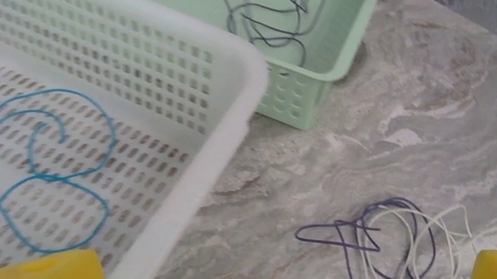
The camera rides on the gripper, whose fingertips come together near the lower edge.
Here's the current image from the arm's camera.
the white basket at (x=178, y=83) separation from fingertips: 22.0 cm.
